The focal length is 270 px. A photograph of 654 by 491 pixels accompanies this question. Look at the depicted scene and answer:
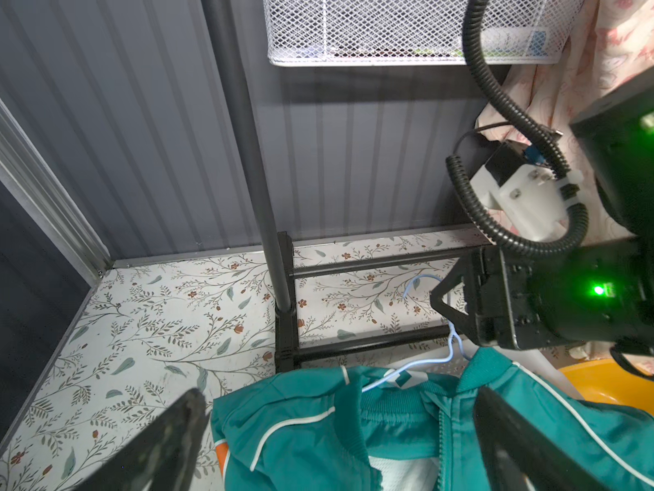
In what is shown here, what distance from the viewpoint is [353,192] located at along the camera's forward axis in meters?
0.60

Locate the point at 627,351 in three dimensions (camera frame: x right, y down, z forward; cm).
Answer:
(16.7, 5.5, 14.6)

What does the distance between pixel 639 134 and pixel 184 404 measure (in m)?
0.19

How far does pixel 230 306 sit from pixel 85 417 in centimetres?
23.1

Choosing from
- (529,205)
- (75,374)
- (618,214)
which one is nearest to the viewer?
(618,214)

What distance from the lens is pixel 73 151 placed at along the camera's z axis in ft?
1.57

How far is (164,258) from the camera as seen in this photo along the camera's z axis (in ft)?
2.01

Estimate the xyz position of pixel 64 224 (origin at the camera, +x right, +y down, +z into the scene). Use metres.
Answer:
(-0.487, -0.037, 0.529)

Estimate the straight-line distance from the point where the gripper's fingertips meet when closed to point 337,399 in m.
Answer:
0.18

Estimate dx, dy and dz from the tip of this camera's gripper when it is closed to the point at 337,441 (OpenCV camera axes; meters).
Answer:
(0.006, 0.099, 0.128)

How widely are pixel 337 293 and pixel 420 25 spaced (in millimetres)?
405

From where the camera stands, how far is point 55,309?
509mm

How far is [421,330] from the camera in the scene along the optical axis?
43.3cm

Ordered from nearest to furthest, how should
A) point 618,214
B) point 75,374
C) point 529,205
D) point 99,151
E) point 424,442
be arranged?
point 618,214 < point 529,205 < point 424,442 < point 75,374 < point 99,151

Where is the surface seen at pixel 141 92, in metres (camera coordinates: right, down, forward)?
(-0.286, -0.222, 0.435)

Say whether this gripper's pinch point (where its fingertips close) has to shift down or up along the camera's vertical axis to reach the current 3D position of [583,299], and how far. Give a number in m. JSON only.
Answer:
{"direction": "up", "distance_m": 0.021}

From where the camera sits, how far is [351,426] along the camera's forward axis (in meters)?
0.22

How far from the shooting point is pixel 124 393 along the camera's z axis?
0.41 m

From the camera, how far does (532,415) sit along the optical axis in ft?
0.74

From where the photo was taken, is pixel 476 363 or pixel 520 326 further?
pixel 476 363

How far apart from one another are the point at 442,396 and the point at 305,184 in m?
0.44

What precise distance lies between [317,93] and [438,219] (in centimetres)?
41.5

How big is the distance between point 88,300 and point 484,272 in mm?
655

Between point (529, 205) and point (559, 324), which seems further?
point (529, 205)

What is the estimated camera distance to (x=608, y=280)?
144 mm

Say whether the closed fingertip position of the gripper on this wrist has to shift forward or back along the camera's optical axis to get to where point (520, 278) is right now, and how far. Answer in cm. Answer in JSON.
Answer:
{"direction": "forward", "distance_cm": 8.4}

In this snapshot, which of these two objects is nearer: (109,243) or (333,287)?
(333,287)
